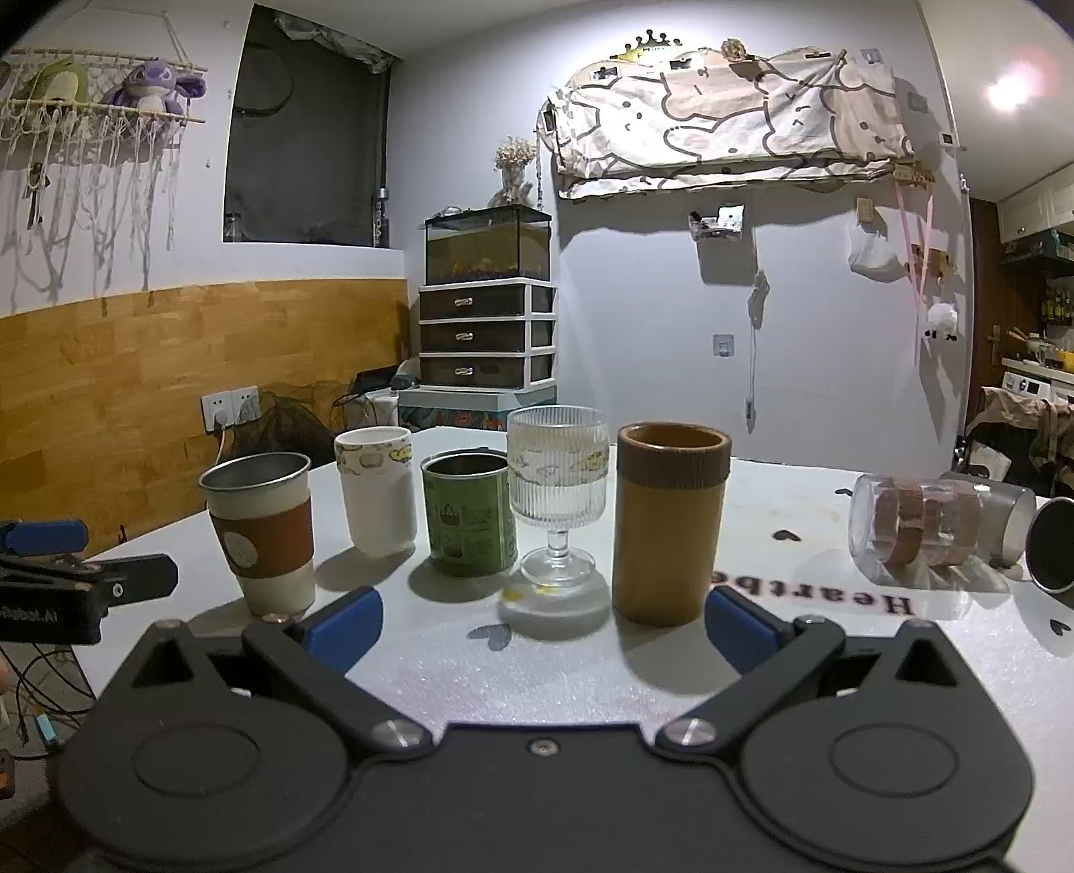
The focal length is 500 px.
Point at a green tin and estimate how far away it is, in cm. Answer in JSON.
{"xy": [468, 501], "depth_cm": 36.3}
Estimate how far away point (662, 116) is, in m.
1.053
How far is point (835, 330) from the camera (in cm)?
105.5
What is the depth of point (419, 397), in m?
1.284
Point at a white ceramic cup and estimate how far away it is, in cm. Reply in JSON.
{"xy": [374, 465], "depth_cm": 37.4}
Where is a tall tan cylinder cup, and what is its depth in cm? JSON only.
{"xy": [672, 468], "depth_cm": 28.0}
